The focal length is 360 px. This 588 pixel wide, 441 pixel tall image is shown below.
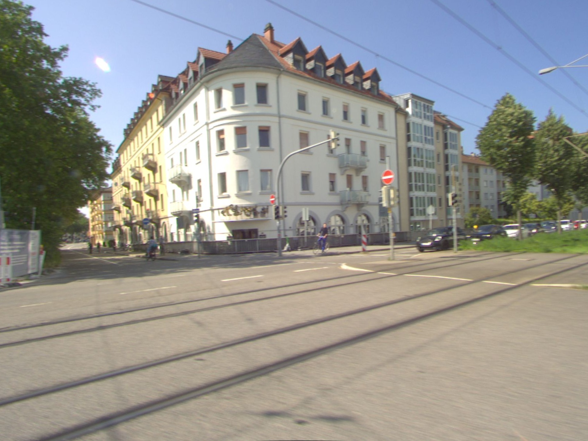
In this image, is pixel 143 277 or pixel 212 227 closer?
pixel 143 277

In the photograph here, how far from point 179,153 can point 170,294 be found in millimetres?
32134

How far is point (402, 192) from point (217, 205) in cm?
2159

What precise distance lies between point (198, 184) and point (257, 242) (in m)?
11.6

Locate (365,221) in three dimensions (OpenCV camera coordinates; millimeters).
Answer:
(7311, 45, 37067)

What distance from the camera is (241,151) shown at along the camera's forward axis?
2942 centimetres

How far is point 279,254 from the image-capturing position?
74.2ft

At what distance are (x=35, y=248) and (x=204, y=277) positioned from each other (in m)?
8.41

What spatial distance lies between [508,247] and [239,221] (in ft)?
60.9

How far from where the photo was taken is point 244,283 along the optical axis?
32.7ft

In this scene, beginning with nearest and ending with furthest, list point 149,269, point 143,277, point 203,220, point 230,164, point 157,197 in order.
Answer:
point 143,277 < point 149,269 < point 230,164 < point 203,220 < point 157,197

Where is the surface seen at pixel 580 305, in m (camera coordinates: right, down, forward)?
(4.97, 1.43, 6.16)

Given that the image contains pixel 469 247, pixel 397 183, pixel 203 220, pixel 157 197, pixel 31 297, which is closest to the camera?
pixel 31 297

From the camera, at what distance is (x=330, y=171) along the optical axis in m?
33.7

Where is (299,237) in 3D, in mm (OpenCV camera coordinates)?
(416, 1195, 26789)

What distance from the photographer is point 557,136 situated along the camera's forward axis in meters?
30.9

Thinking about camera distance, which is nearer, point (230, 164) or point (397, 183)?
point (230, 164)

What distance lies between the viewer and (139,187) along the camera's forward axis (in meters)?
57.4

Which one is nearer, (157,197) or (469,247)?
(469,247)

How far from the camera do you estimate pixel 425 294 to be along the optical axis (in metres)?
7.46

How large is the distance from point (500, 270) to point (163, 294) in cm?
969

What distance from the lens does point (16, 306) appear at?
7861 mm

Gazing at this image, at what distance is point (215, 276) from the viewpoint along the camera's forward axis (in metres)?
12.2
